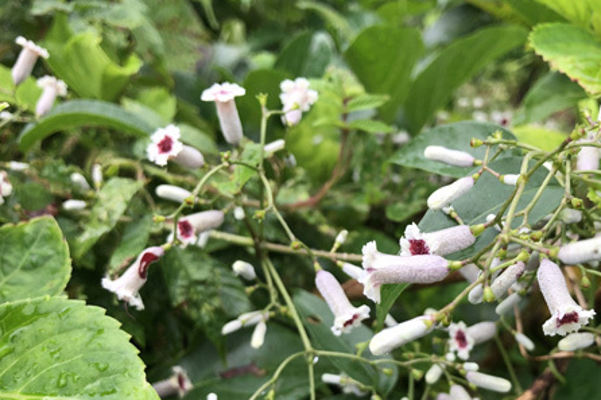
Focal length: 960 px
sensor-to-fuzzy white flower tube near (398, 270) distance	122 millimetres.
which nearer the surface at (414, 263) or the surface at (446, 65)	The surface at (414, 263).
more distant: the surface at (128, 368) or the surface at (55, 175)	The surface at (55, 175).
